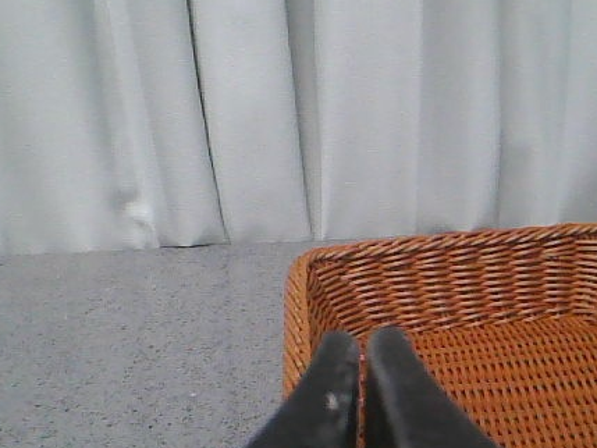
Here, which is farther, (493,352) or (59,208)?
(59,208)

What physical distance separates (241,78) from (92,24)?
13.3 centimetres

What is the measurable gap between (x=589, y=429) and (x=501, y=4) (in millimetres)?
387

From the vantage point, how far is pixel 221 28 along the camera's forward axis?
58.8 cm

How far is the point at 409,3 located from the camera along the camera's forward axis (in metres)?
0.570

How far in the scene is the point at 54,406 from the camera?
1.453 feet

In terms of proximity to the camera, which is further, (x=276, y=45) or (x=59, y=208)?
(x=59, y=208)

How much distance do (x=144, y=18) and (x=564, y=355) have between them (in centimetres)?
42.1

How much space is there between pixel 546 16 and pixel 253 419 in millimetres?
425

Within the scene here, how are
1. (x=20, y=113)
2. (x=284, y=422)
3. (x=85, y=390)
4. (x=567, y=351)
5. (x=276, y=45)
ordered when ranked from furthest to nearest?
1. (x=20, y=113)
2. (x=276, y=45)
3. (x=85, y=390)
4. (x=567, y=351)
5. (x=284, y=422)

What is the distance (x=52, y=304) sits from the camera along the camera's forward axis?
58.3 cm

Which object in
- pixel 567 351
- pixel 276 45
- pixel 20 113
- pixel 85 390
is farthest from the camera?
pixel 20 113

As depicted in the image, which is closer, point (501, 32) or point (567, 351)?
point (567, 351)

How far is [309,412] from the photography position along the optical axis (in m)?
0.081

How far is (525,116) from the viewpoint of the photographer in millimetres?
632

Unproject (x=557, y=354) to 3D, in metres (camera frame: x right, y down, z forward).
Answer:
(0.161, 0.081, 0.416)

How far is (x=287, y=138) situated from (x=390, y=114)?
95 millimetres

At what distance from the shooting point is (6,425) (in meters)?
0.430

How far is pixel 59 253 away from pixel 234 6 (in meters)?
0.293

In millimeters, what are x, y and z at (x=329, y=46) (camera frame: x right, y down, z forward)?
(27, -155, 596)

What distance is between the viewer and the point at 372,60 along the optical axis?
59.4 centimetres

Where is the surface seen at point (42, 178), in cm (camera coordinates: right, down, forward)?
(-23.6, -4.2, 66.2)

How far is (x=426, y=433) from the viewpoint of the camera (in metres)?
0.076
